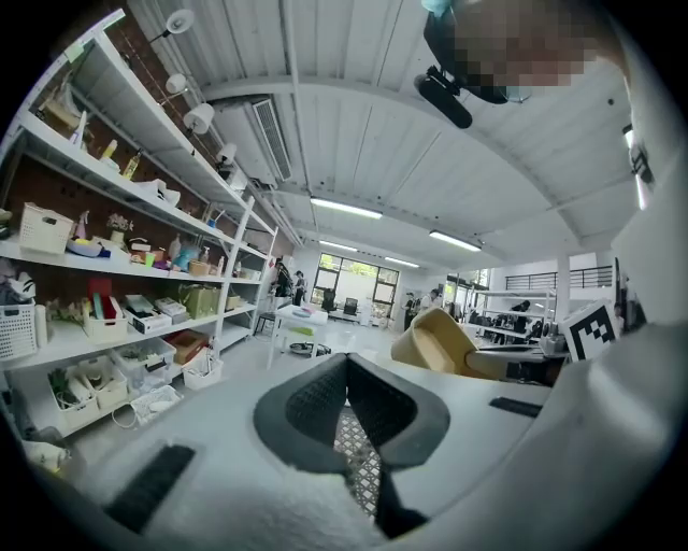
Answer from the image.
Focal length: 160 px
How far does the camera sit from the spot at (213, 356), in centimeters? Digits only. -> 138.4
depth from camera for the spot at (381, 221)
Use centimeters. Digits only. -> 358.6
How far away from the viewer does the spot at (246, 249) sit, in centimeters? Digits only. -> 186.8
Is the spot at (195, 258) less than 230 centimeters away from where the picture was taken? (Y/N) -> Y
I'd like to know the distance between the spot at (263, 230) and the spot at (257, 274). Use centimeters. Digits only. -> 73.7
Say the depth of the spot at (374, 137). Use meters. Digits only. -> 1.501
